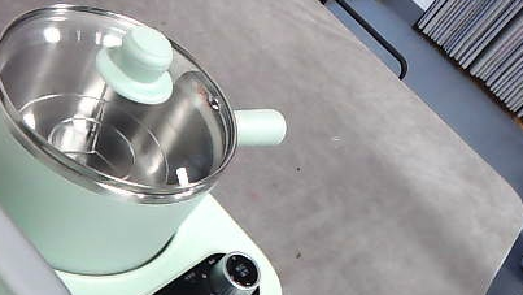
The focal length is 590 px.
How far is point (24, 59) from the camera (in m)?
0.373
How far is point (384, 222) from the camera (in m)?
0.689
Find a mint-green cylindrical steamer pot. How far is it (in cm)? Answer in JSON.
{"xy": [88, 111], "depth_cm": 41.7}
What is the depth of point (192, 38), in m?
0.736
